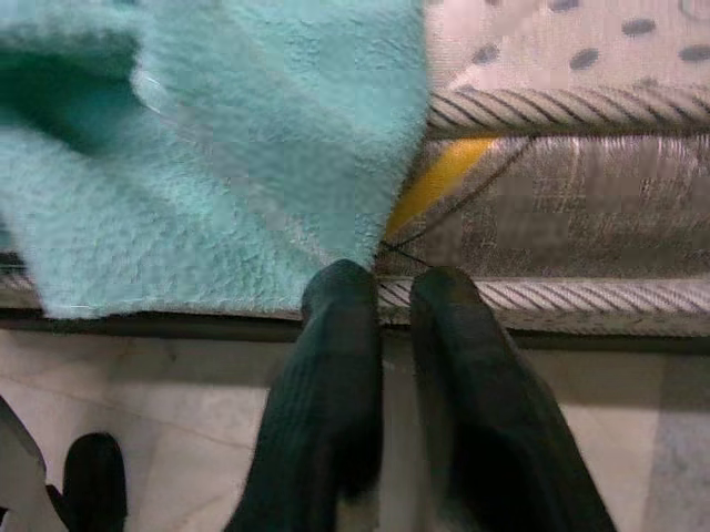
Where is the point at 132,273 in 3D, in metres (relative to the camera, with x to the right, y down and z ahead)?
(-0.048, 0.002, 0.095)

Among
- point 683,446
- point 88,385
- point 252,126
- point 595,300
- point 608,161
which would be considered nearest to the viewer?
point 252,126

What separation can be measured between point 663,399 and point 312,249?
1.709 ft

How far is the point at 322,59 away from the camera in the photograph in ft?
0.334

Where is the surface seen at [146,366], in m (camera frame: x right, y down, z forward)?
(-0.260, 0.128, 0.547)

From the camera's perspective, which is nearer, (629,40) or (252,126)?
(252,126)

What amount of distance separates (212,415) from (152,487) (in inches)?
4.10

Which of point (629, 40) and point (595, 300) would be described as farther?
point (595, 300)

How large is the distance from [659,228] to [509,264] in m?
0.041

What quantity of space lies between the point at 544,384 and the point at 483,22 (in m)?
0.096

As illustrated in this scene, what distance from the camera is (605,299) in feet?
0.491

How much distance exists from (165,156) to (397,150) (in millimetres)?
54

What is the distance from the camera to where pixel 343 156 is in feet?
0.334

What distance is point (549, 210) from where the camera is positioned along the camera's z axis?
0.121m

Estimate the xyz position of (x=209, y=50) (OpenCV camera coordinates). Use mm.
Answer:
(-27, -38, 80)

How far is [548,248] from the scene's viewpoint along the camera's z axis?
133 mm

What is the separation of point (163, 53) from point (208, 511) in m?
0.549

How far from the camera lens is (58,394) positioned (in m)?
0.552

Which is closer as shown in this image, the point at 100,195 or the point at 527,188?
the point at 100,195

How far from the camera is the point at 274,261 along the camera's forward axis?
107mm

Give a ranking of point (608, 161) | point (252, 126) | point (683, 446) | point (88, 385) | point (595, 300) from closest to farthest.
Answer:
point (252, 126) < point (608, 161) < point (595, 300) < point (683, 446) < point (88, 385)

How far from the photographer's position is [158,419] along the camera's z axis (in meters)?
0.531

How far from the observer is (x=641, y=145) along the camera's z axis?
0.108 metres
